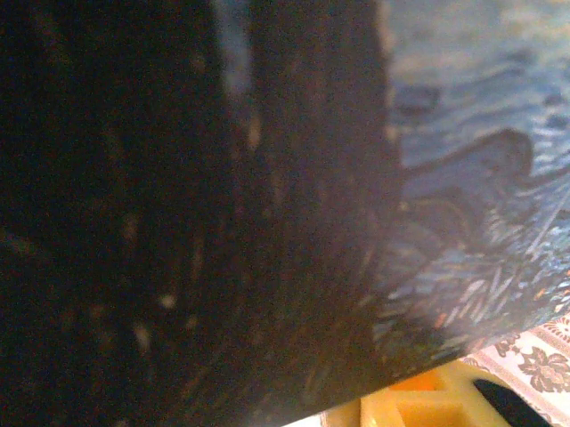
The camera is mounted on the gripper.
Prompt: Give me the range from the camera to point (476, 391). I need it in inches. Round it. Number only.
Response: 2

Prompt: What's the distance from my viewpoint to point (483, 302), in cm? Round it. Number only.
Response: 6

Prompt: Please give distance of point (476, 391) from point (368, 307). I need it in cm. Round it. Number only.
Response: 3

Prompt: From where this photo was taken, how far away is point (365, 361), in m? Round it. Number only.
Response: 0.05

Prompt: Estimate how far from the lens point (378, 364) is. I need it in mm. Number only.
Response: 56

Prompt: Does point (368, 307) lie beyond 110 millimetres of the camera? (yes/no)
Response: no

